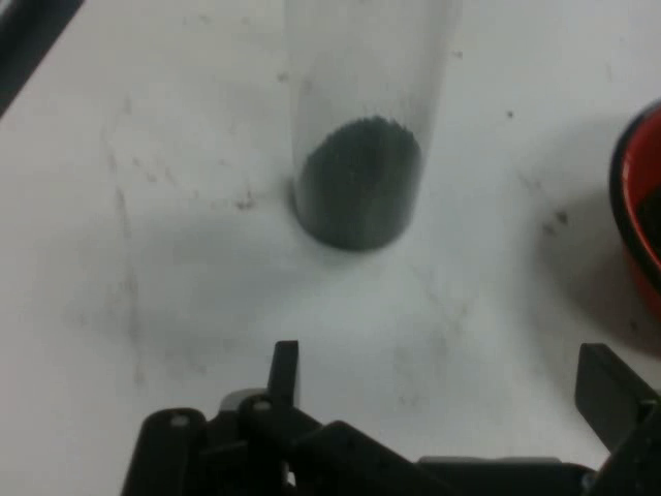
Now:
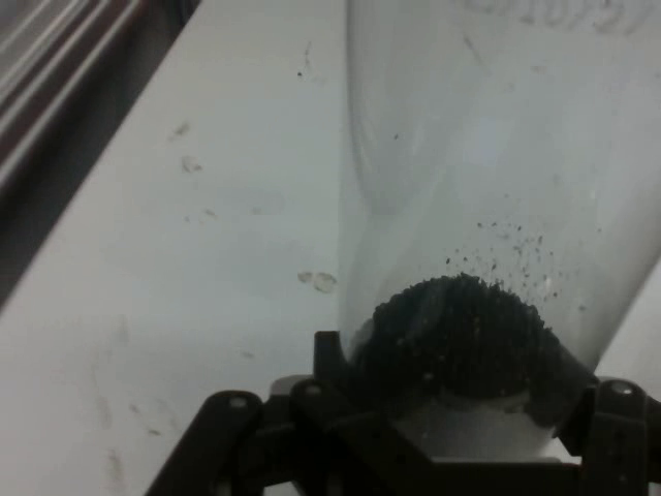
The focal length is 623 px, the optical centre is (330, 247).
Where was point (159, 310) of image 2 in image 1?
[159, 95]
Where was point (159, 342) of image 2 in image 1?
[158, 118]
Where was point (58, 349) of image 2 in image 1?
[75, 117]
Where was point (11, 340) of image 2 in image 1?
[36, 107]
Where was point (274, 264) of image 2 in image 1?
[258, 66]
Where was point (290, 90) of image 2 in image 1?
out of view
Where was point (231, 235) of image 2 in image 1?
[223, 40]
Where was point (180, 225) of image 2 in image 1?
[178, 29]
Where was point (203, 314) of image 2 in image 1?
[196, 101]
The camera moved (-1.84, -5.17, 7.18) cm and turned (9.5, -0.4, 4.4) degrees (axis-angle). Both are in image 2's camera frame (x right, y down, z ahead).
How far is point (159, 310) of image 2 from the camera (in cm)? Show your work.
Match in image 1: (159, 95)
Lens distortion: small
Without the rotation = (159, 95) rotated by (-9.5, 0.4, -4.4) degrees = (161, 214)
Shift in y = 214 - 310 = -96 px
Pixels from centre = 214 - 247 = -33 px
Depth = (focal length * move down - pixels from centre * move ahead) / shift = (623 * (-5.17) - (-33) * 7.18) / (-96) = (-3220.91 - (-236.94)) / (-96) = -2983.97 / (-96) = 31.1 cm
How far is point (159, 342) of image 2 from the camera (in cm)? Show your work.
Match in image 1: (158, 118)
Lens distortion: small
Without the rotation = (158, 118) rotated by (-9.5, 0.4, -4.4) degrees = (161, 236)
Shift in y = 236 - 342 = -106 px
Pixels from centre = 236 - 247 = -11 px
Depth = (focal length * move down - pixels from centre * move ahead) / shift = (623 * (-5.17) - (-11) * 7.18) / (-106) = (-3220.91 - (-78.98)) / (-106) = -3141.93 / (-106) = 29.6 cm
